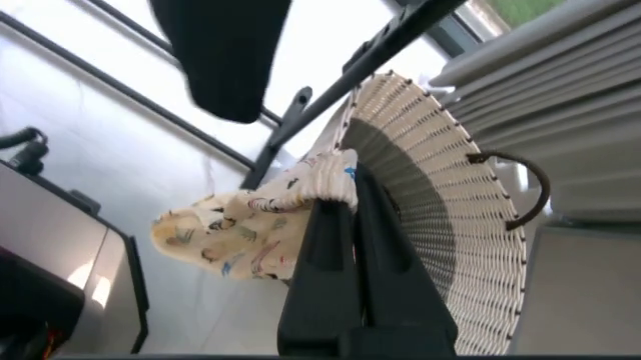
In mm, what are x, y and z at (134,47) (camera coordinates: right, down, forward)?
(-422, -305, 736)

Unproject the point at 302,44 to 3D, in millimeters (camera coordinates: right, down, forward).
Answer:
(-44, -391, 929)

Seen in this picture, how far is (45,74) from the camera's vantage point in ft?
2.103

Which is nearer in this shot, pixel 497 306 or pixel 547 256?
pixel 497 306

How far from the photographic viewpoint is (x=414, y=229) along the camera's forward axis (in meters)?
0.869

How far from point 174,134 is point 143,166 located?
0.101 meters

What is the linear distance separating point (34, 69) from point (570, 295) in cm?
179.3

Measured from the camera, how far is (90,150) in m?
0.664

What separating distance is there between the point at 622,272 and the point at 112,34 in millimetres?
1784

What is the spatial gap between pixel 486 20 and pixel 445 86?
0.272 metres

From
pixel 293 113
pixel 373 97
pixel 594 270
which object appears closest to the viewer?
pixel 373 97

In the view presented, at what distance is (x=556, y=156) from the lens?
3.895 feet

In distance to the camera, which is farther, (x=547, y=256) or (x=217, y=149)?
(x=547, y=256)

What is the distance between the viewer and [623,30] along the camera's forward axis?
2.447 feet

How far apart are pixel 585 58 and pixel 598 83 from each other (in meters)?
0.097

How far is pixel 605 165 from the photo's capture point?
1133 millimetres

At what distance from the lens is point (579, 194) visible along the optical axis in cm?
129.0

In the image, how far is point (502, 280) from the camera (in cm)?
63.3

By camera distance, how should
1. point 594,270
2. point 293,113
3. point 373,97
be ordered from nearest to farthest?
point 373,97
point 293,113
point 594,270

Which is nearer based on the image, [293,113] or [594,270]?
[293,113]

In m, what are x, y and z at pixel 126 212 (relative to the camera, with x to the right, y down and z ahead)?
(-0.404, 0.068, 0.678)

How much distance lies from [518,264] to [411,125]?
1.117 feet

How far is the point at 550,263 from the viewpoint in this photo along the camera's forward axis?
1.358 m
